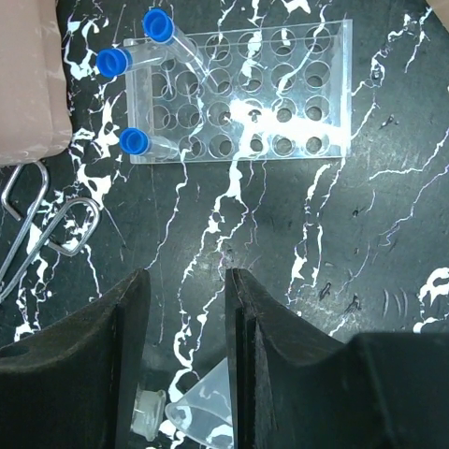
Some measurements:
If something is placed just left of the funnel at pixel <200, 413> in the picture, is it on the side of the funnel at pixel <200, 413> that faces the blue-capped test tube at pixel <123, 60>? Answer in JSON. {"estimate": "yes"}
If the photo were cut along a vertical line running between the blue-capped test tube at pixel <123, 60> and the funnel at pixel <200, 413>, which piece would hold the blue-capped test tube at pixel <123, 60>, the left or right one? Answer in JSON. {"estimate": "left"}
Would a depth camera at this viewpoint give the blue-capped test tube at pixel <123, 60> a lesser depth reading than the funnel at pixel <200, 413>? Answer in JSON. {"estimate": "yes"}
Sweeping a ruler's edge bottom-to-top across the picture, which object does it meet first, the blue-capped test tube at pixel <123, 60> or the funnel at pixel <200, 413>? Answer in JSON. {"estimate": "the funnel"}
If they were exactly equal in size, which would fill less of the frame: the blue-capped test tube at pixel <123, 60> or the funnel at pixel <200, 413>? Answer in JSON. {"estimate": "the funnel"}
